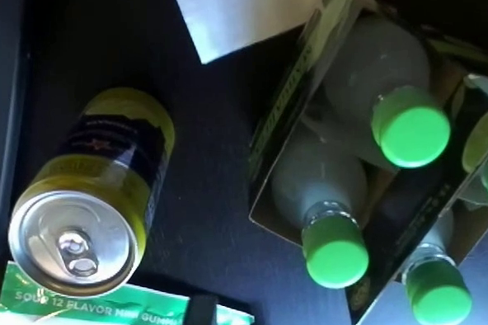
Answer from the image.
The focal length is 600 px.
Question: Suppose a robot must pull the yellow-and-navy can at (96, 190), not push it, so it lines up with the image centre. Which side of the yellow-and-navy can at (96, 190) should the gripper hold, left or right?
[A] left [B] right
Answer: B

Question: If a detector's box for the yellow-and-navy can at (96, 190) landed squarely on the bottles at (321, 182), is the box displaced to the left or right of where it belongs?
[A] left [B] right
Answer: B

